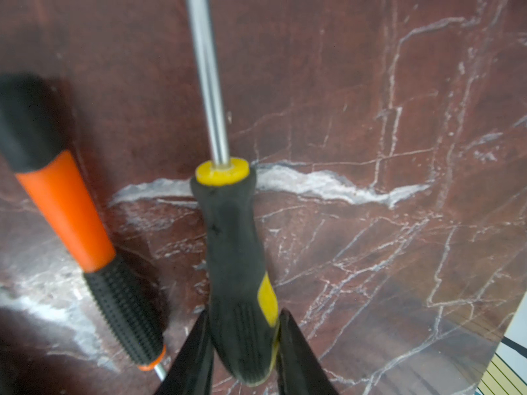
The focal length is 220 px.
To get my fingers lined up with the screwdriver at pixel [6, 100], which way and how far do I move sideways (cm)? Round it. Answer in a sentence.
Measured sideways from the fingers, the position of the screwdriver at pixel [6, 100] is 5 centimeters left.
What distance is the screwdriver at pixel [6, 100] from the camera at (cm)? Round it. Answer in a sentence.
In this image, the depth of the screwdriver at pixel [6, 100] is roughly 5 centimeters.
Teleop check: in the wrist view, should I jog up or down to line up with the screwdriver at pixel [6, 100], and how far (cm)? Round it. Answer in a sentence.
In the gripper frame, the vertical correction needed to align with the screwdriver at pixel [6, 100] is 8 centimeters up.
